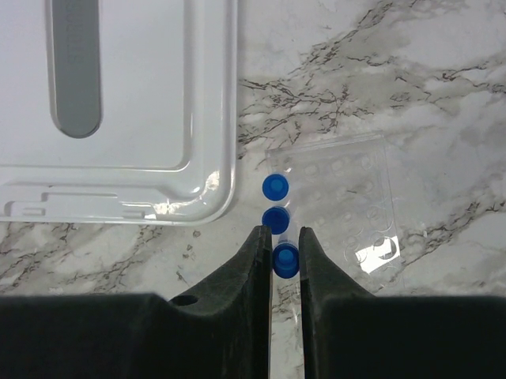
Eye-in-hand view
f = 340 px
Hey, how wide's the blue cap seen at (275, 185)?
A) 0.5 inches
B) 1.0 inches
A

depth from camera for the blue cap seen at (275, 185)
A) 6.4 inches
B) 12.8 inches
A

